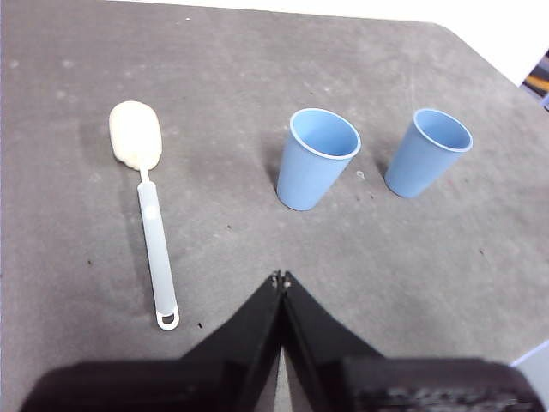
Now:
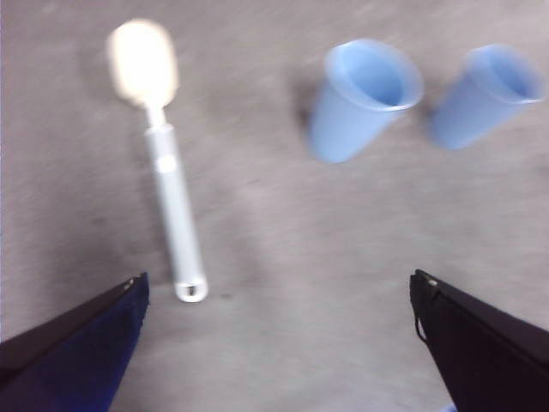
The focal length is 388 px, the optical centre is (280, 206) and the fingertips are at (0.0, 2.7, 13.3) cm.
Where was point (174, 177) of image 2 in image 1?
[156, 223]
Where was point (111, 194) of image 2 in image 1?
[101, 240]
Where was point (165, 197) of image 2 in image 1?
[148, 240]
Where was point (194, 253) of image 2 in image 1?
[170, 287]
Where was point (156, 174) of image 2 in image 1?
[141, 222]
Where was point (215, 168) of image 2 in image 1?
[195, 217]
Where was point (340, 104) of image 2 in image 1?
[299, 155]
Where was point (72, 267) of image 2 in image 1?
[62, 301]
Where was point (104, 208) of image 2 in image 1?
[94, 251]
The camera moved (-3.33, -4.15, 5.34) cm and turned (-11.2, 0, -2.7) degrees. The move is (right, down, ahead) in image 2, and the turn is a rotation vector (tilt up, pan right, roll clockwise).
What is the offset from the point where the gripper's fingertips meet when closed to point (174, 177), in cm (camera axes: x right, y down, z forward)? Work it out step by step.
In image 1: (156, 223)
Lens distortion: small
With the camera's turn undone = (156, 223) rotated by (11.2, 0, 2.7) degrees = (156, 141)
Disparity in y = 141 - 177 = -36 px
Pixels from centre = 141 - 206 = -65 px
Depth = (focal length * move down - pixels from centre * move ahead) / disparity = (388 * (-4.15) - (-65) * 5.34) / (-36) = (-1610.2 - (-347.1)) / (-36) = -1263.1 / (-36) = 35.1 cm
Right of the camera = (x - centre x) * depth / focal length = (174 - 280) * 35.1 / 388 = -9.6 cm
Down from the camera = (y - centre y) * depth / focal length = (177 - 206) * 35.1 / 388 = -2.6 cm
Offset = (right, down, depth) - fingertips = (-9.6, -2.6, 35.1) - (0.0, 2.7, 13.3) = (-9.6, -5.3, 21.8) cm
Between the fingers? no
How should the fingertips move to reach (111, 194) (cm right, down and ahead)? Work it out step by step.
In image 1: (101, 240)
Lens distortion: small
With the camera's turn undone = (101, 240) rotated by (11.2, 0, 2.7) degrees = (101, 155)
Disparity in y = 155 - 194 = -39 px
Pixels from centre = 155 - 206 = -51 px
Depth = (focal length * move down - pixels from centre * move ahead) / disparity = (388 * (-4.15) - (-51) * 5.34) / (-39) = (-1610.2 - (-272.34)) / (-39) = -1337.86 / (-39) = 34.3 cm
Right of the camera = (x - centre x) * depth / focal length = (111 - 280) * 34.3 / 388 = -14.9 cm
Down from the camera = (y - centre y) * depth / focal length = (194 - 206) * 34.3 / 388 = -1.1 cm
Offset = (right, down, depth) - fingertips = (-14.9, -1.1, 34.3) - (0.0, 2.7, 13.3) = (-14.9, -3.8, 21.0) cm
Between the fingers? no
